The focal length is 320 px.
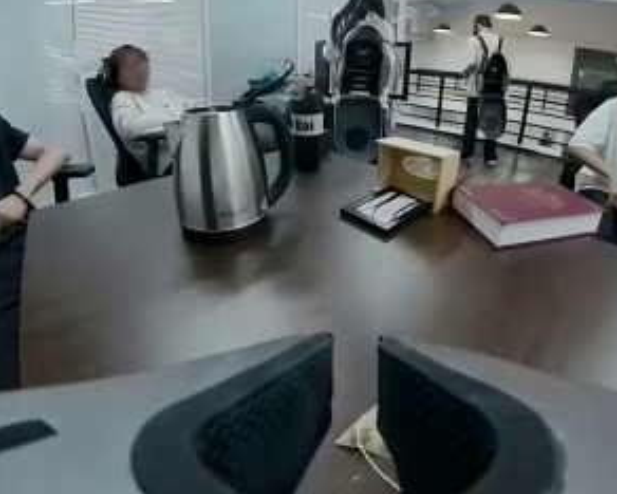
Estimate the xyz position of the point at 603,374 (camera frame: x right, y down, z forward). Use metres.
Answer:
(0.304, 0.155, 0.255)

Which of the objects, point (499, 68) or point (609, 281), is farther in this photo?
point (499, 68)

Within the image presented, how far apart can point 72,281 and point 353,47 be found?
73.07 inches

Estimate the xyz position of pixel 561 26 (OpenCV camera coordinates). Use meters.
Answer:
(3.611, -3.091, 3.014)

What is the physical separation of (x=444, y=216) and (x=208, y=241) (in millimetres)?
429

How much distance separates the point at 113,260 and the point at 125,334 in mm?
171

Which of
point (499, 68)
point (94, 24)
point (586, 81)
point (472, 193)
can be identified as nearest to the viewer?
point (472, 193)

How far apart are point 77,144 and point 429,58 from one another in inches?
206.83

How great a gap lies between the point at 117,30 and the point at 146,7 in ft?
1.025

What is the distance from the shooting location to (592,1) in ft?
7.033

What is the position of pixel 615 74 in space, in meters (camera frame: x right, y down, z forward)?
(4.222, -2.223, 2.756)

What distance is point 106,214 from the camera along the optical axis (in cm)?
60.6

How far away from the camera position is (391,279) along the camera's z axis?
42.9 cm

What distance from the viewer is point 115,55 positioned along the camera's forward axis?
146.9 centimetres

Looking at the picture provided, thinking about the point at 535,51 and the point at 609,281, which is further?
the point at 535,51

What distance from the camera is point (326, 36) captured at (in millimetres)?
3293

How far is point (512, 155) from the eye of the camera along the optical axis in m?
3.572

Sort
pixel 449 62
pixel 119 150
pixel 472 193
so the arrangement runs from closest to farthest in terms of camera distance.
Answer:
pixel 472 193
pixel 119 150
pixel 449 62

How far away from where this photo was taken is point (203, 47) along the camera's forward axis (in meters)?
2.523

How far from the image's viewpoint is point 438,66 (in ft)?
15.154

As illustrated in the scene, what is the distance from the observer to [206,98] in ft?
9.103

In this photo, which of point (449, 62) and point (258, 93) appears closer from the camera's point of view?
point (258, 93)

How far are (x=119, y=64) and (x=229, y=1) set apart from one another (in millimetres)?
1628
